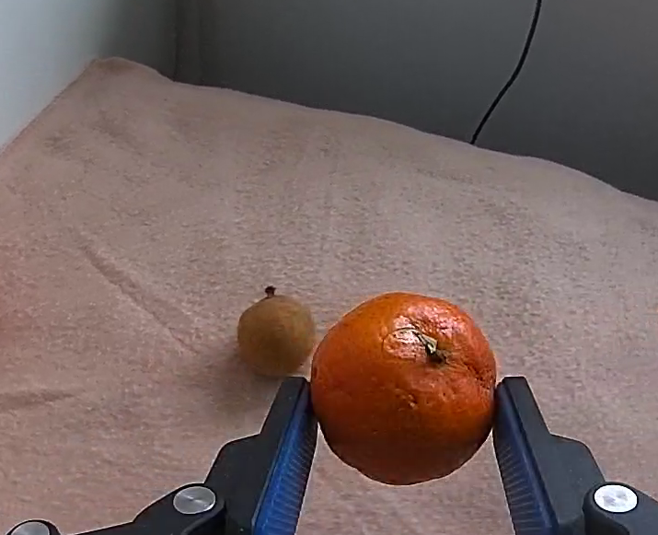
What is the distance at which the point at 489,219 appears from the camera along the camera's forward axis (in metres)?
0.268

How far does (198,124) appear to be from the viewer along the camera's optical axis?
0.928ft

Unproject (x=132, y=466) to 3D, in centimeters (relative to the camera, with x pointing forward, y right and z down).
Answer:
(16.4, -6.3, 6.2)

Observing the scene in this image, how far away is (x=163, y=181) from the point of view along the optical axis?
251 millimetres

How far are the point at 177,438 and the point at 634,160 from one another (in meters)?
0.437

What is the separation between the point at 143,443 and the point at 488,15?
366mm

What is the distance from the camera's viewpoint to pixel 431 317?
113 millimetres

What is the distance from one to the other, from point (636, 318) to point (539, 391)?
7.6 centimetres

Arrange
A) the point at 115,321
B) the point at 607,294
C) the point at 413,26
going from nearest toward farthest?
the point at 115,321 → the point at 607,294 → the point at 413,26

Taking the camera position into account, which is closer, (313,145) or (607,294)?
(607,294)

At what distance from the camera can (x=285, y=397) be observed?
113 millimetres

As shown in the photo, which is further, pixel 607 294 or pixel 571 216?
pixel 571 216

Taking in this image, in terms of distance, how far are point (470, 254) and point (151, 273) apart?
5.45 inches

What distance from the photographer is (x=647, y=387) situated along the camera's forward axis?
0.691 ft

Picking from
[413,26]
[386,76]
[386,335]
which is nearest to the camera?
[386,335]

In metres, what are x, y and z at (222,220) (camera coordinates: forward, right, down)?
(0.242, -0.046, -0.020)

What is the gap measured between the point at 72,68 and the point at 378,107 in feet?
0.826

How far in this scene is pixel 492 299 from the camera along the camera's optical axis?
233mm

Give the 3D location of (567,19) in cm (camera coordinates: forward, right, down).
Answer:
(36.7, 17.5, -18.6)

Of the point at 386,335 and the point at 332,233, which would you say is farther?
the point at 332,233

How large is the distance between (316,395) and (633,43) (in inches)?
15.78

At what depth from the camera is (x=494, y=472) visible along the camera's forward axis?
18.0 centimetres

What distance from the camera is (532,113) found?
425mm
